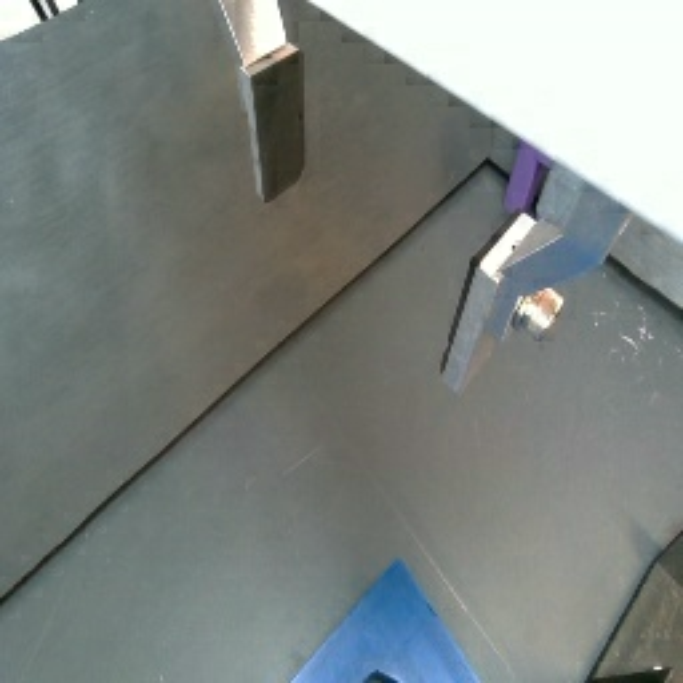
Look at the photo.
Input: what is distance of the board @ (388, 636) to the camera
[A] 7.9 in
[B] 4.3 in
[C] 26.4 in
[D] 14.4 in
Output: [A] 7.9 in
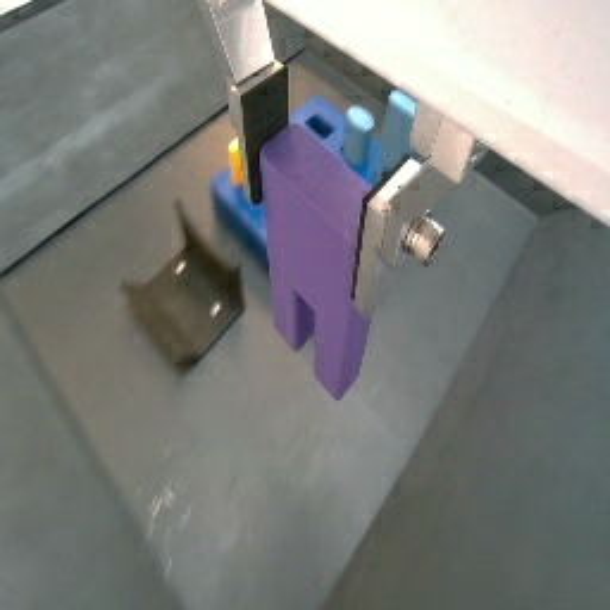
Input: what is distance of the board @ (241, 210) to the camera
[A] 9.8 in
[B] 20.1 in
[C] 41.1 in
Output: [B] 20.1 in
